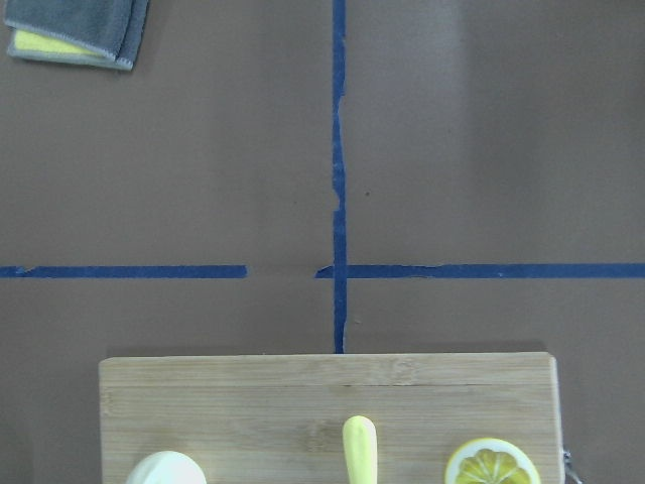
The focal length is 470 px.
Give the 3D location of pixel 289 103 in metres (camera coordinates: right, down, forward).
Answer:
(-0.026, -0.105, 0.359)

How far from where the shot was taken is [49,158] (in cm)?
39.2

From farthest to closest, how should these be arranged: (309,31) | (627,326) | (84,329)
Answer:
(84,329)
(309,31)
(627,326)

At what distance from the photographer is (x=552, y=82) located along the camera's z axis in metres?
0.33

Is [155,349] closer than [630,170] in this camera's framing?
No

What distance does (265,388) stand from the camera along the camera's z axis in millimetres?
337

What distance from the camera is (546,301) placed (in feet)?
1.06

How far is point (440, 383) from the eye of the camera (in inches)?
12.52

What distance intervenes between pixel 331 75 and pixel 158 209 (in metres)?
0.17

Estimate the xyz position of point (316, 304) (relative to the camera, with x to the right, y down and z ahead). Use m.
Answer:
(-0.005, 0.048, 0.351)

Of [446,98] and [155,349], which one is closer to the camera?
[446,98]

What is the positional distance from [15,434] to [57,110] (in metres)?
0.28

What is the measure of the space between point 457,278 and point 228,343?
7.07 inches

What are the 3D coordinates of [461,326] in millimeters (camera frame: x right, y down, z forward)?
(98, 61, 333)

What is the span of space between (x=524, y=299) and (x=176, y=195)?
273mm

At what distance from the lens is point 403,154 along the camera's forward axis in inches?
13.50

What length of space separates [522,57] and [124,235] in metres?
0.33

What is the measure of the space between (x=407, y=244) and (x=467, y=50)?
0.15 meters

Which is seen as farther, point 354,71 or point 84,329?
point 84,329

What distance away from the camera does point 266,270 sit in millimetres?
358

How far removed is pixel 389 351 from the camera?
340 millimetres

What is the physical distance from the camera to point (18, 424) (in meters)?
0.39

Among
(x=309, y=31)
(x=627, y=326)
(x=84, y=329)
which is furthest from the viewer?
(x=84, y=329)
